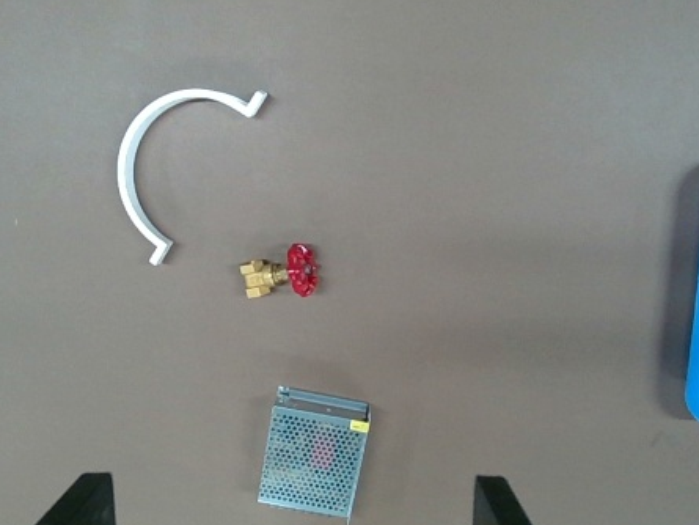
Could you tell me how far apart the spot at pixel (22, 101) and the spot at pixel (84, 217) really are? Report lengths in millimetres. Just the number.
127
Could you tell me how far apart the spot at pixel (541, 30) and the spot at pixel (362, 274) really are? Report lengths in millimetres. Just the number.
287
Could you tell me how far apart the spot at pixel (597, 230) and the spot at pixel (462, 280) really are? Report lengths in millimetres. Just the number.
141
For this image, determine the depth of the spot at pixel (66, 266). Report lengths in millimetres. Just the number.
622
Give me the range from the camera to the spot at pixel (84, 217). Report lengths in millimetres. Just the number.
614
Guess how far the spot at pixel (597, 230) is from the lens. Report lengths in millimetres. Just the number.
611
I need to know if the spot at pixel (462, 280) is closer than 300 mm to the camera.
No
